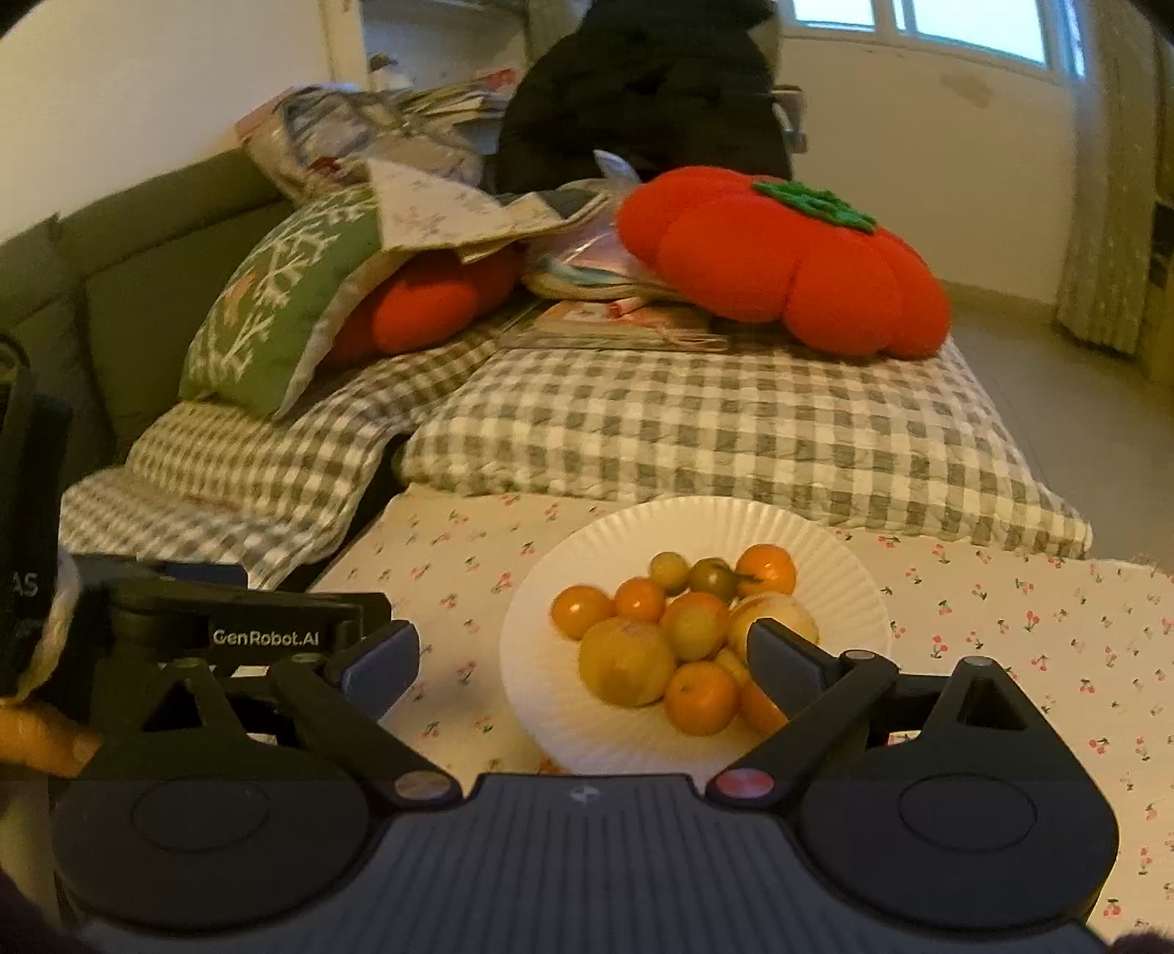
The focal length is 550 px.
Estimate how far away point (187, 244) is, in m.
0.671
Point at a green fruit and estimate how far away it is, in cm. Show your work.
Pixel: (711, 574)
Opposite edges: (692, 568), (737, 586)
Size in pixels = sqrt((737 - 692)^2 + (586 - 568)^2) = 48 px
Real size ≈ 2.9 cm
Distance from the camera = focal length * real size / size in pixels = 550 * 2.9 / 48 = 33.2 cm
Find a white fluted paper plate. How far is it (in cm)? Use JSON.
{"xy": [593, 737], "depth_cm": 25.1}
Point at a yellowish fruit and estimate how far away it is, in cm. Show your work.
Pixel: (625, 657)
Opposite edges: (579, 653), (673, 672)
Size in pixels = sqrt((673 - 579)^2 + (672 - 653)^2) = 96 px
Real size ≈ 4.9 cm
Distance from the camera = focal length * real size / size in pixels = 550 * 4.9 / 96 = 28.1 cm
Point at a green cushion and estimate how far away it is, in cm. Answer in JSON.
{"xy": [148, 303], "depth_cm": 62.3}
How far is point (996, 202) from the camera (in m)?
1.414
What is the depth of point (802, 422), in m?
0.390
